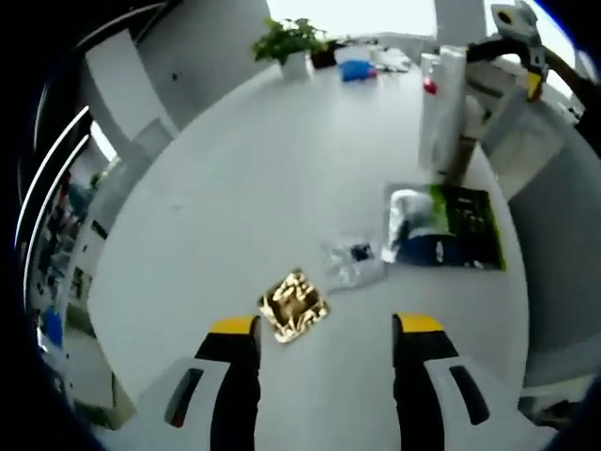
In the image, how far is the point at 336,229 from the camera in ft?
0.768

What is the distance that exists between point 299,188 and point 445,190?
0.207m

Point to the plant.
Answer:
[291,42]

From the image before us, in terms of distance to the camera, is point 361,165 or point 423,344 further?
point 361,165

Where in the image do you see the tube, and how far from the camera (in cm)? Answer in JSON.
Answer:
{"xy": [441, 113], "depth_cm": 14.7}

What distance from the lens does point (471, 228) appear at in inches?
7.39

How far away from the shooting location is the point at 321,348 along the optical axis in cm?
16.7

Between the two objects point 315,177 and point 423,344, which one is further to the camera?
point 315,177

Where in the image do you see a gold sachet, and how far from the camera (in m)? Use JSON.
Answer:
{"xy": [294, 305], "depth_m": 0.195}

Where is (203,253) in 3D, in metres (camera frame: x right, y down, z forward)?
(-0.176, 0.033, 0.263)

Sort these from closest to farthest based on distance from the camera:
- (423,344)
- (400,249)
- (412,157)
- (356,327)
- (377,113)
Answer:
1. (423,344)
2. (356,327)
3. (400,249)
4. (412,157)
5. (377,113)

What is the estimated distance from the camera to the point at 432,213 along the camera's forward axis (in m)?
0.211

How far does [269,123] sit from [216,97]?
250.9cm

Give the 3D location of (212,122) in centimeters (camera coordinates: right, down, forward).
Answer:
(-43.7, -44.3, 63.8)

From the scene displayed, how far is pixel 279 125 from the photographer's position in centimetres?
42.7

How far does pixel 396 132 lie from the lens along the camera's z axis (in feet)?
1.043

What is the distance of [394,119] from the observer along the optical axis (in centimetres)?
34.3

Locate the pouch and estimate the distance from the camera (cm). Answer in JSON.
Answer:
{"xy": [441, 240], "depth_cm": 19.2}

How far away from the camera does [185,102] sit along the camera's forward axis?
6.288ft

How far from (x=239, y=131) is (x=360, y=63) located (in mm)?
469

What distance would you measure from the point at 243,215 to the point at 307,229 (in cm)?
10.9

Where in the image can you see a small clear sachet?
(352, 263)
